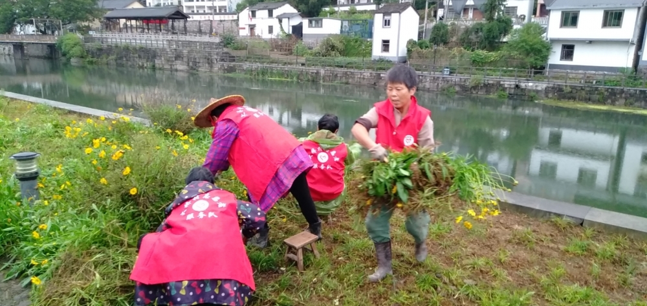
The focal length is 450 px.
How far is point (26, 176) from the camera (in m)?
3.055
